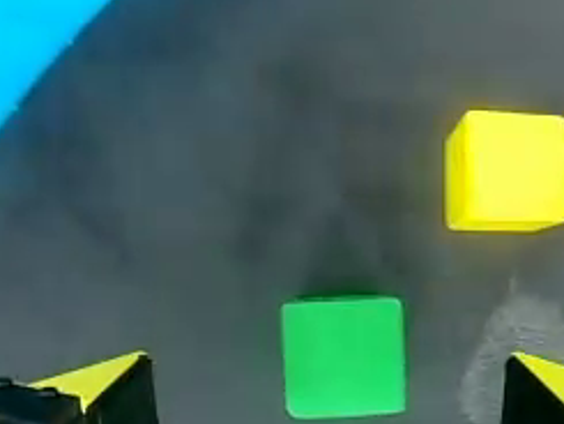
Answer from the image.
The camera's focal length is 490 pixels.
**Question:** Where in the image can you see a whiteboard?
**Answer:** not found

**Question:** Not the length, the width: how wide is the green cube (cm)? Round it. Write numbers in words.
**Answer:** three centimetres

